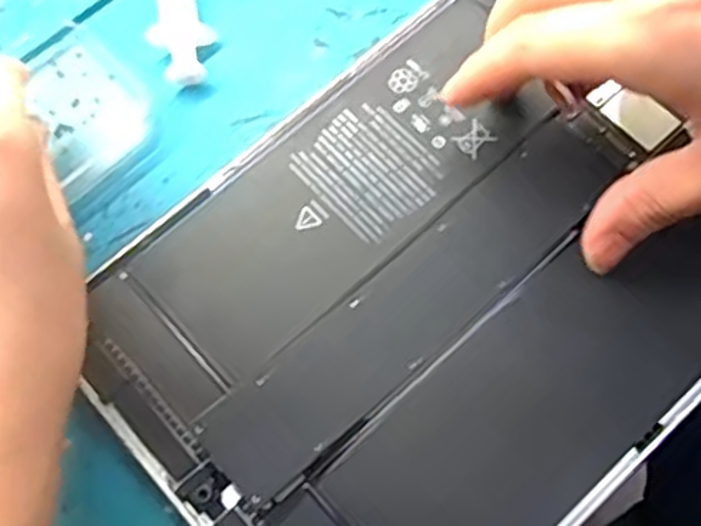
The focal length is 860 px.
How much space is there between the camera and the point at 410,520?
0.268 m

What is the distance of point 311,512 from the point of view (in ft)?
0.881

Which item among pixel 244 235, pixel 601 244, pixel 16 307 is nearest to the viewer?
pixel 16 307

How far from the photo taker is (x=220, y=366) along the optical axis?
11.44 inches

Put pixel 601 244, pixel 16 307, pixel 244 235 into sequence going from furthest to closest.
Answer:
pixel 244 235
pixel 601 244
pixel 16 307

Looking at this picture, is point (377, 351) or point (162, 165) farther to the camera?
point (162, 165)

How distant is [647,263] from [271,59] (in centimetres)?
16.1

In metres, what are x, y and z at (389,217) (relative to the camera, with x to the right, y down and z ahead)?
(0.014, -0.016, 0.303)

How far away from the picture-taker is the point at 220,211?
31.3cm

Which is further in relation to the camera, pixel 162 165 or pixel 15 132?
pixel 162 165

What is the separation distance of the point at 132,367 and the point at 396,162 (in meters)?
0.116

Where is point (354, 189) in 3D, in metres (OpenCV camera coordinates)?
(0.002, -0.026, 0.309)

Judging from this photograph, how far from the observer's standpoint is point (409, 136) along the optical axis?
1.033 ft

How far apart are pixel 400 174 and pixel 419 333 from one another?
0.060m

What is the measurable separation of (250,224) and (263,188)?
0.047 ft

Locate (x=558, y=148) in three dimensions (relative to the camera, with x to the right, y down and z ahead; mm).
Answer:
(75, -41, 305)

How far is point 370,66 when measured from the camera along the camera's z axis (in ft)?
1.077

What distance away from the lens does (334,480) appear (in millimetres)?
272

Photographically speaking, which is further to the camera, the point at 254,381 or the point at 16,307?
the point at 254,381

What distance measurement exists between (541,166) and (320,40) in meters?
0.101

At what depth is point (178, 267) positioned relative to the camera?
1.002 feet

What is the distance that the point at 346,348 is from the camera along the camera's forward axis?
11.33 inches

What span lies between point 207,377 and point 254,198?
0.067 metres
